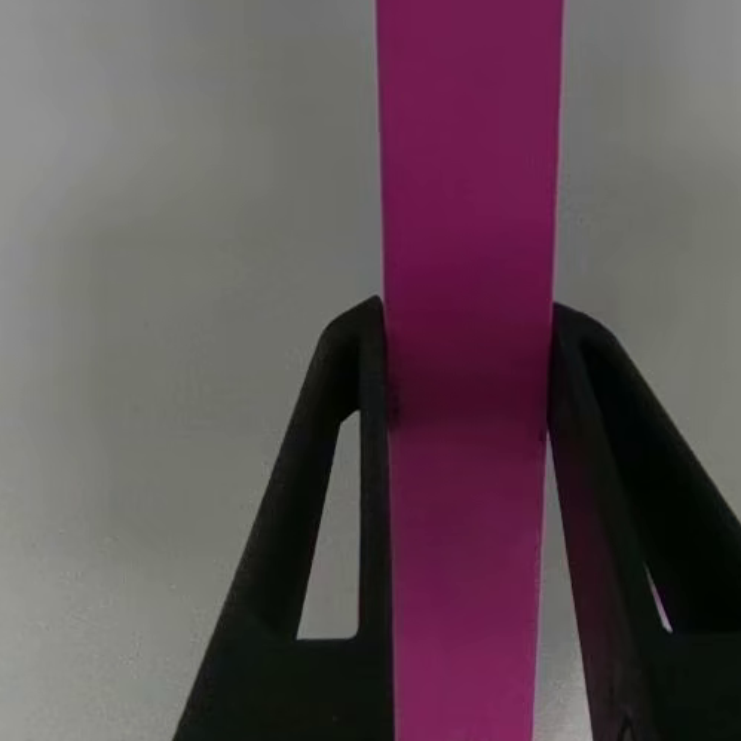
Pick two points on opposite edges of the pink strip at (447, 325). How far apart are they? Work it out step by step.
Actual size: about 1.9 cm
Opposite edges: (386, 325), (550, 325)
Size in the image = 550 - 386 = 164 px
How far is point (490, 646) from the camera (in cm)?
12.6
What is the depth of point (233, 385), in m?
0.146
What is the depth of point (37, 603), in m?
0.153
